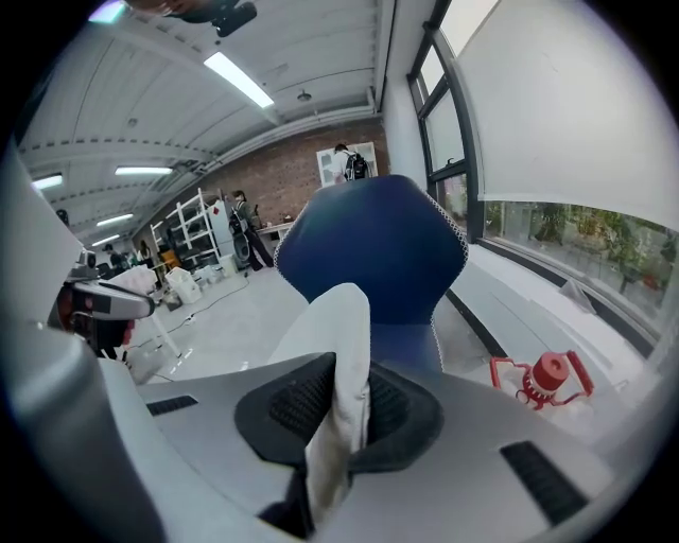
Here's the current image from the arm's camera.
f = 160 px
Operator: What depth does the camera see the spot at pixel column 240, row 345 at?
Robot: The depth is 43.9 inches.
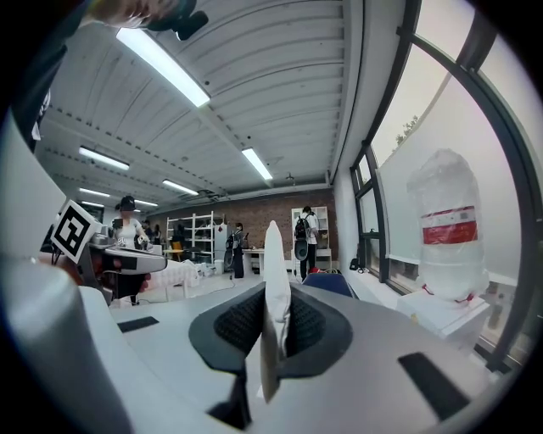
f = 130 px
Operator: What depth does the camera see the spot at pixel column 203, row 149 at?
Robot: The depth is 96.7 inches.
